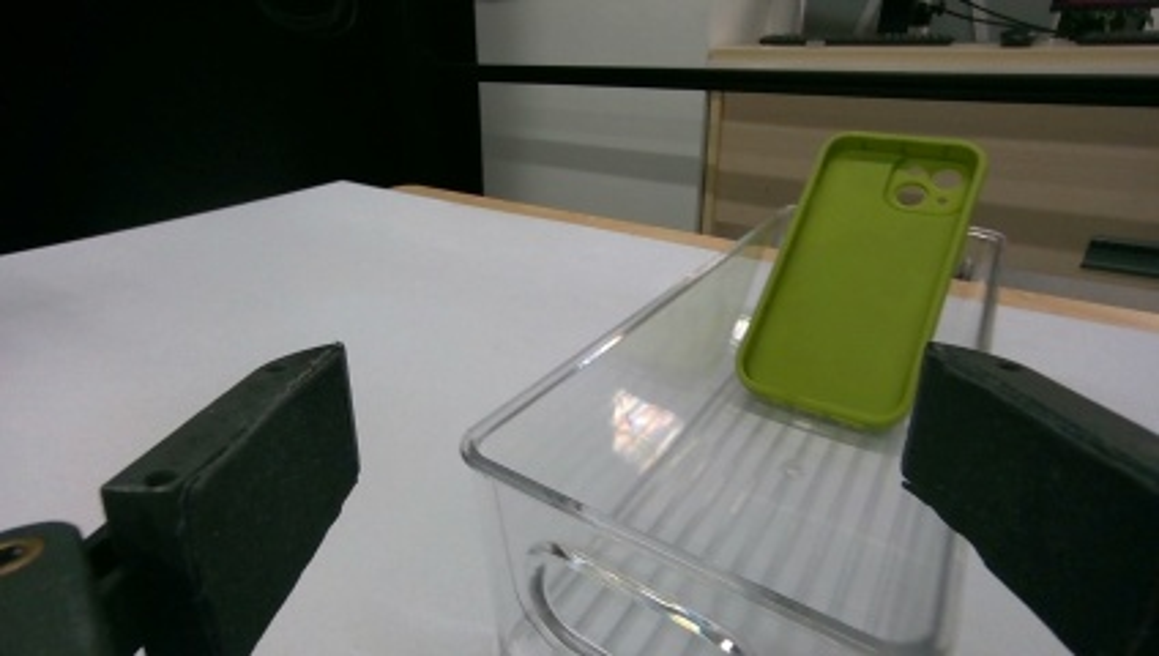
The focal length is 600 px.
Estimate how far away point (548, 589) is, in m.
0.137
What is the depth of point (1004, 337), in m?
0.330
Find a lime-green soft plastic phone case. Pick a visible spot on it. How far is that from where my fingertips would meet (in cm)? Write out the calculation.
Where the fingertips would meet: pixel (625, 362), depth ≈ 11.2 cm
Lime-green soft plastic phone case: pixel (843, 323), depth ≈ 27.2 cm
Ahead = object depth − fingertip depth = 27.2 − 11.2 = 16.0 cm
Right of the fingertips ≈ 11.3 cm
Down from the fingertips ≈ -0.8 cm
Straight-line distance = √(ahead² + right² + down²) = √(16.0² + 11.3² + (-0.8)²) = 19.6 cm
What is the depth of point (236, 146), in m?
1.378
